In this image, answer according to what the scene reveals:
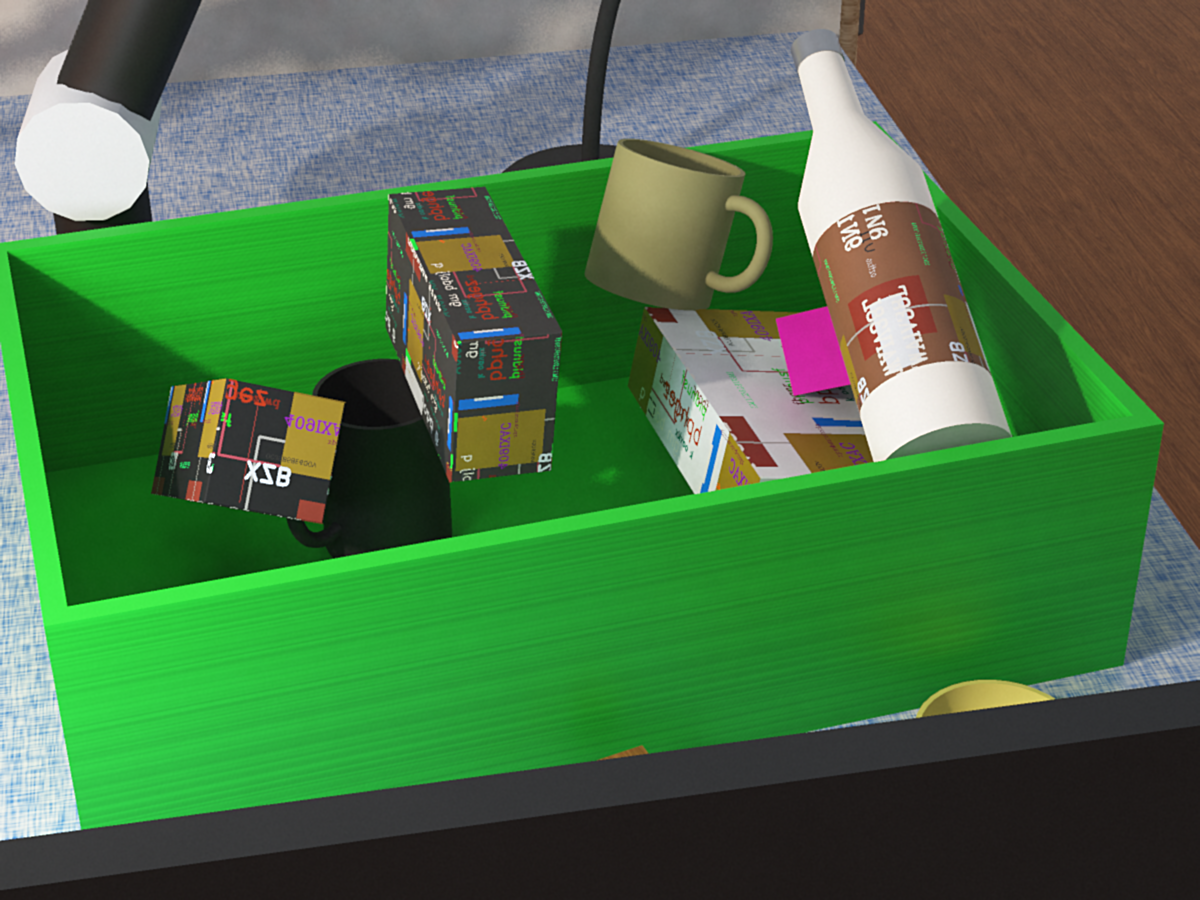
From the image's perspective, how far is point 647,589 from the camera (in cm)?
115.0

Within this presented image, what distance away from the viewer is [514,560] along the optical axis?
1.113m

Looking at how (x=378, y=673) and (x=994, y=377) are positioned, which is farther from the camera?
(x=994, y=377)

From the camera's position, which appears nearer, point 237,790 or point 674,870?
point 674,870

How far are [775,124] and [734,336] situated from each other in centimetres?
56.3

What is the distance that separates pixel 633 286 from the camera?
139.1cm

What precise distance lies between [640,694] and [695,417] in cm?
20.1

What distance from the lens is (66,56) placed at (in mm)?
1427

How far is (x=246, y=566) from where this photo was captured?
1.368 m

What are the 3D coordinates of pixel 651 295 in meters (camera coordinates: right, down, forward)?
(0.033, -0.098, 1.391)

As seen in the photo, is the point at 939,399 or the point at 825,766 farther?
the point at 939,399

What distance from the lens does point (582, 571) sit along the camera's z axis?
3.708 ft

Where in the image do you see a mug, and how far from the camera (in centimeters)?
[379,467], 131.6 centimeters

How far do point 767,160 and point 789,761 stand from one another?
0.893m

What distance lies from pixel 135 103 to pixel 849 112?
0.464 meters

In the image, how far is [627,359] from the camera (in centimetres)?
154.4

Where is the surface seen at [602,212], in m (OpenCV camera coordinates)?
(0.002, -0.153, 1.408)

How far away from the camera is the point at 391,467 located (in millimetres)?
1318
